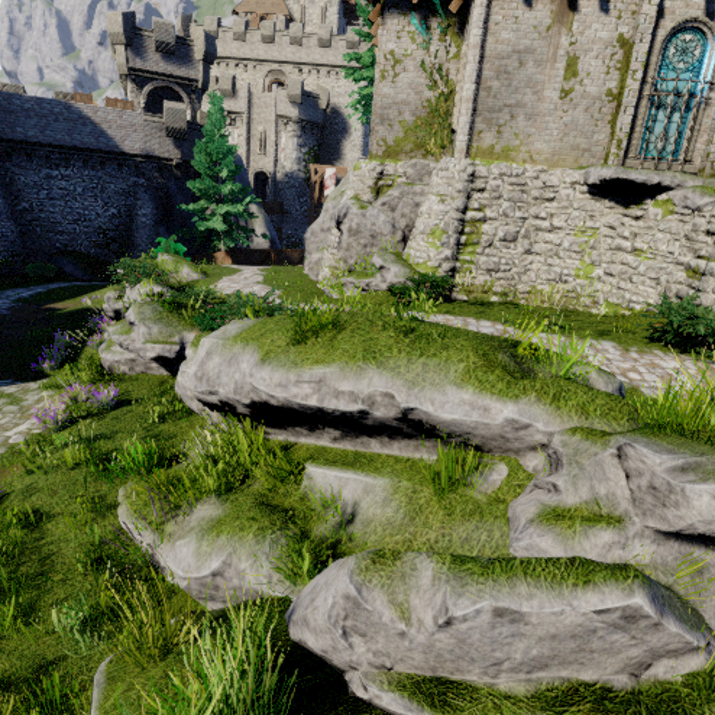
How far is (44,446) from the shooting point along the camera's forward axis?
931cm

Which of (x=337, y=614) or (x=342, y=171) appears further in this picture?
(x=342, y=171)

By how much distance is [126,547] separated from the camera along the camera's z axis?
731 centimetres

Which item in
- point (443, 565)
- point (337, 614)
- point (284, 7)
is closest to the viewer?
point (443, 565)

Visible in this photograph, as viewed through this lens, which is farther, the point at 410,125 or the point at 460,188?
the point at 410,125

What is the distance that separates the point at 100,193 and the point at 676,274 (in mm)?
33097

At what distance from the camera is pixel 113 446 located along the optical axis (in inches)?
372

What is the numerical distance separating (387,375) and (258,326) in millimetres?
3455

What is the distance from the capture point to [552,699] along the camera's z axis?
2930 mm

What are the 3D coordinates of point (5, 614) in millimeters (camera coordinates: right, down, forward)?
(-4409, 3212, 5972)

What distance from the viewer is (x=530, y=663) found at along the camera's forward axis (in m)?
3.02

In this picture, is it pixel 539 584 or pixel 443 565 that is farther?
pixel 443 565

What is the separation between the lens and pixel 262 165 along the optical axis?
48.9 m

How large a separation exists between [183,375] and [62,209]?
27133mm

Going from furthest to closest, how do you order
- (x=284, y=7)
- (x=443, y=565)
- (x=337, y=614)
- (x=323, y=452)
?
(x=284, y=7) → (x=323, y=452) → (x=337, y=614) → (x=443, y=565)

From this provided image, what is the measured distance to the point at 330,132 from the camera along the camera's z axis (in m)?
51.0

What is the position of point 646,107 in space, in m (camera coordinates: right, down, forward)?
(9.12, -7.89, 14.25)

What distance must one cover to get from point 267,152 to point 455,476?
163 feet

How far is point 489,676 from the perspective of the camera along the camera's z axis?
3.12m

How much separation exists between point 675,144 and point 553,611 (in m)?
17.1

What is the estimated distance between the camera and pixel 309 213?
159 feet

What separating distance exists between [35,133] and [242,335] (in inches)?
1174

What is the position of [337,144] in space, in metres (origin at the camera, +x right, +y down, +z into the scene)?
(-2.13, -23.86, 51.26)
